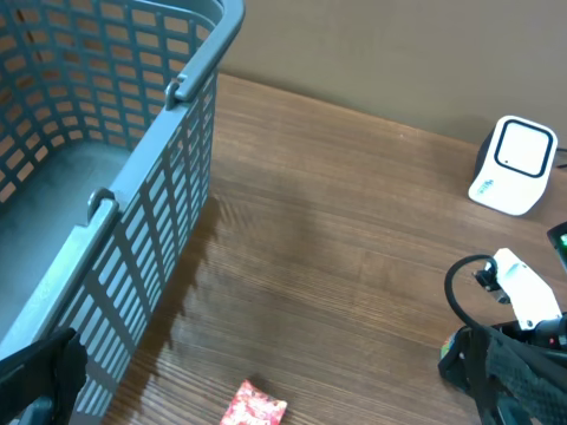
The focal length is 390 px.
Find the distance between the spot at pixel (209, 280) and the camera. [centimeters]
roughly 48.0 centimeters
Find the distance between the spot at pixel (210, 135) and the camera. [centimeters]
roughly 41.1 centimeters
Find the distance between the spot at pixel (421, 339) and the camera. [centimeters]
roughly 46.2 centimeters
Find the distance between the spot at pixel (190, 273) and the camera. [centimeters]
roughly 48.3 centimeters
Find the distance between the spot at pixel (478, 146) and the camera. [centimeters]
roughly 67.3 centimeters
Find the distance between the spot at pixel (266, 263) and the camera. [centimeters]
roughly 50.1 centimeters
